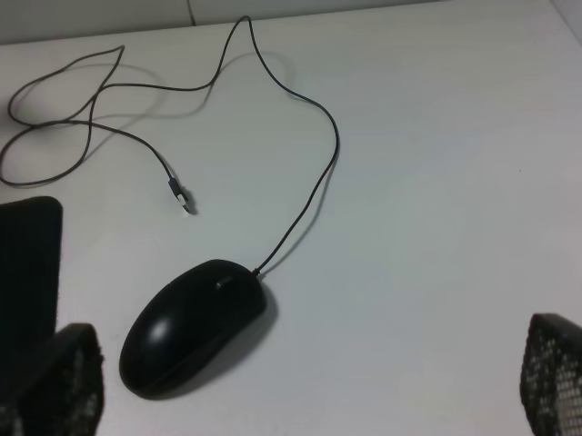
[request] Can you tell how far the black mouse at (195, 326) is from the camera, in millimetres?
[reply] Around 368 mm.
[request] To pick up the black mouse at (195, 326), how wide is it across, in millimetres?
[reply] Around 58 mm.
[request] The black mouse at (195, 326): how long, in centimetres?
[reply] Around 11.1 cm.
